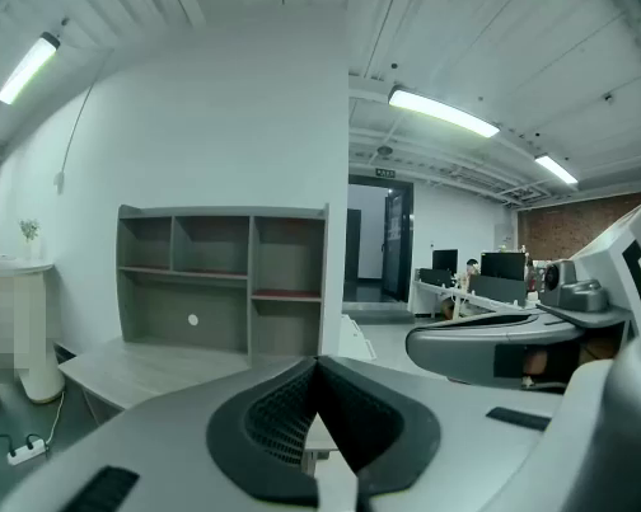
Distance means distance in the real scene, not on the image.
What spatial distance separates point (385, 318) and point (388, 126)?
10.145 ft

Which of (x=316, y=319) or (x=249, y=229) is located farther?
(x=316, y=319)

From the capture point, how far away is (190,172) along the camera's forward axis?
698 millimetres

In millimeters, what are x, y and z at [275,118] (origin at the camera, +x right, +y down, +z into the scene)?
(-187, -601, 726)

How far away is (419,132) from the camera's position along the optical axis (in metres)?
2.24

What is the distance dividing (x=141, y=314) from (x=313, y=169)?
1.02 m

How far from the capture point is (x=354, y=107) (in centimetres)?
192.2

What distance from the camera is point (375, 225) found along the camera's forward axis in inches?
165.24

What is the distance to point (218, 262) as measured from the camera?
710 millimetres

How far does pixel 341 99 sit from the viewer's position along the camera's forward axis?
2.470ft

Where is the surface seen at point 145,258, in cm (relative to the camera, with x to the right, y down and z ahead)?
(-77.5, 0.3, 66.6)

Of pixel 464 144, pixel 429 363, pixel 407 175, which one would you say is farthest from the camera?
pixel 407 175

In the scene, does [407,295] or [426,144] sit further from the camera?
[407,295]

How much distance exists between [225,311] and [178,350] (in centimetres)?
26.9

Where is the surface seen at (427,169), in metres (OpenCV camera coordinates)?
(2.087, -1.681, 3.337)

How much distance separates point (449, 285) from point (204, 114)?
3.32 m

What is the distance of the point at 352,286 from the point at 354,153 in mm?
2611

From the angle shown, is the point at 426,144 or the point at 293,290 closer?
the point at 293,290

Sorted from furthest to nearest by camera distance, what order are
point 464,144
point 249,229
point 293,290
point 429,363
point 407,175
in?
point 407,175, point 464,144, point 293,290, point 249,229, point 429,363

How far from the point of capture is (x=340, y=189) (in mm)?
763

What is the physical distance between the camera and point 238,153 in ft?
2.35

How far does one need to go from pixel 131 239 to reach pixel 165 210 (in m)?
0.22

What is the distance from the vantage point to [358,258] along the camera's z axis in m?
4.07
